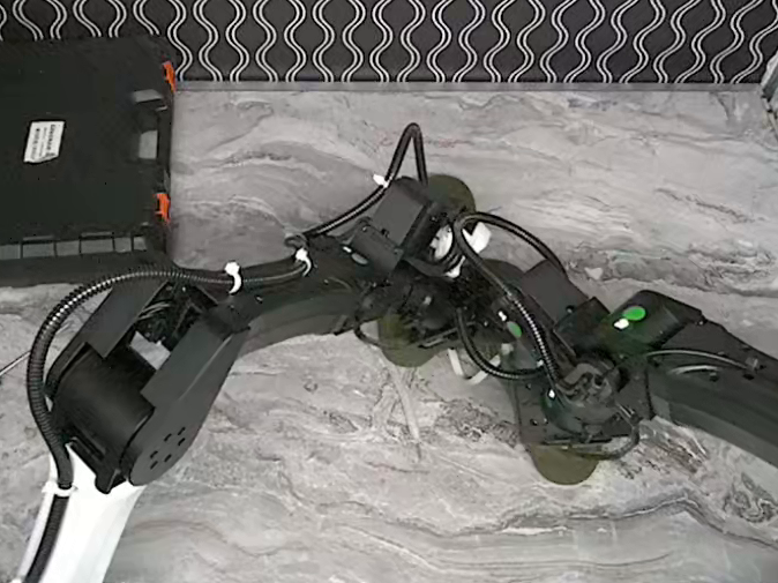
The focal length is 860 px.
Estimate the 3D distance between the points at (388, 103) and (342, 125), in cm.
7.8
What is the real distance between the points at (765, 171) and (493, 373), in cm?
61.7
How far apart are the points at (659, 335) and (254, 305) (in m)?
0.29
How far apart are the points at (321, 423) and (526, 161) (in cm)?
45.7
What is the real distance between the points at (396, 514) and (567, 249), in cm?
39.5
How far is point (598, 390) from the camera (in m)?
0.61
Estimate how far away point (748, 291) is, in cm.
102.4
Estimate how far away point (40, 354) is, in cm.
52.0
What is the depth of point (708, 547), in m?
0.84
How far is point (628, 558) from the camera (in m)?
0.84
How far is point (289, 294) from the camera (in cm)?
64.2
